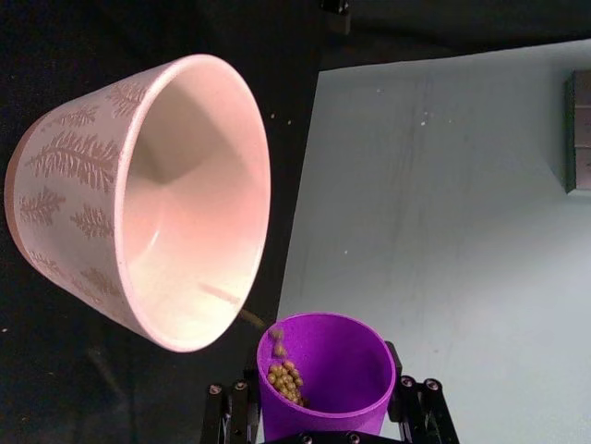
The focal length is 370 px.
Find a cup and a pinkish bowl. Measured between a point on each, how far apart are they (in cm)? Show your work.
Cup: pixel (325, 365), depth ≈ 16.4 cm
Pinkish bowl: pixel (65, 177), depth ≈ 12.8 cm
Difference in the image plane ≈ 12.5 cm
Depth difference = 16.4 − 12.8 = 3.6 cm
Total distance = √(difference in the image plane² + depth difference²) = √(12.5² + 3.6²) = 13.0 cm
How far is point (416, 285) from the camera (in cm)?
75.7
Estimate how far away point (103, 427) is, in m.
0.224
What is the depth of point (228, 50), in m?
0.321
